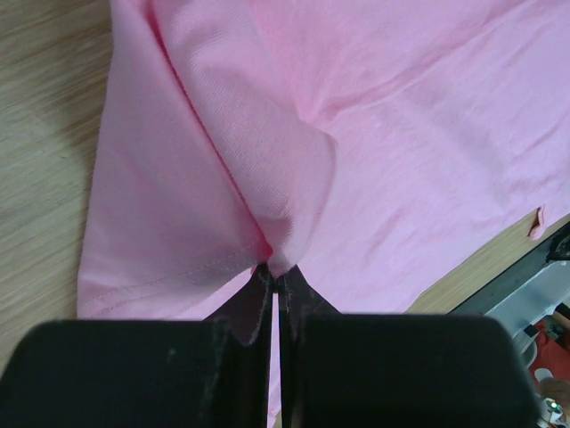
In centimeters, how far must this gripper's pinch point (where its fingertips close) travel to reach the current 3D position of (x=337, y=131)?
7.4

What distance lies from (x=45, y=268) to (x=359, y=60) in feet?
0.534

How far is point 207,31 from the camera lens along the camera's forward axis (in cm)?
10.7

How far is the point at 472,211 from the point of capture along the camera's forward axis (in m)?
0.308

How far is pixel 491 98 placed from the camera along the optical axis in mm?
232

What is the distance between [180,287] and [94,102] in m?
0.084

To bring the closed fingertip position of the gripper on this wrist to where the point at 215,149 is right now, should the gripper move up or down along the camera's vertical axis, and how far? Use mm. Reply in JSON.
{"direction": "up", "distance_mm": 41}

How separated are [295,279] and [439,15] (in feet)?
0.489

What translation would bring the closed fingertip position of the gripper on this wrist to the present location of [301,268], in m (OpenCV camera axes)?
(0.014, 0.017, 0.084)

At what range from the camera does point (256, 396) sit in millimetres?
61

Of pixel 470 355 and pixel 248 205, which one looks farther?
pixel 248 205

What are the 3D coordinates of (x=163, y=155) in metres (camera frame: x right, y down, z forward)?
(-0.042, -0.021, 0.121)

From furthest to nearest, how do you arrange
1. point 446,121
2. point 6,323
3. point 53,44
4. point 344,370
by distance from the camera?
point 446,121 > point 6,323 > point 53,44 > point 344,370

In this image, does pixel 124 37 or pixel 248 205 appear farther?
pixel 248 205

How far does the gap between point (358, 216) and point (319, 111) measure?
3.47 inches

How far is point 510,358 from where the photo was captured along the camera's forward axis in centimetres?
3.2

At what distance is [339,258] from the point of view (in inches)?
9.78

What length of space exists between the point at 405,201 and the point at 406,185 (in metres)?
0.016

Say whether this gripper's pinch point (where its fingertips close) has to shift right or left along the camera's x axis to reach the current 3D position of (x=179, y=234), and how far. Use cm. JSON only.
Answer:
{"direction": "left", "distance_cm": 3.9}

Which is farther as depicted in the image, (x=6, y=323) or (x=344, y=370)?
(x=6, y=323)

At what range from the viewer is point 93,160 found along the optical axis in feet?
0.416

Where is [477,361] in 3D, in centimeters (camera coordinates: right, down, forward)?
(1.8, 1.3, 3.2)

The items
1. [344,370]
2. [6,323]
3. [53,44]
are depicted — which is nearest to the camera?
[344,370]

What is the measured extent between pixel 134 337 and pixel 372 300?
0.302 metres

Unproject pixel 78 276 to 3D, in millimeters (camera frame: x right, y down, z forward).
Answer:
(-90, 26, 151)

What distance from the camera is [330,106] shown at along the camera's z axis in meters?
0.167

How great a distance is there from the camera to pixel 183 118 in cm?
11.3
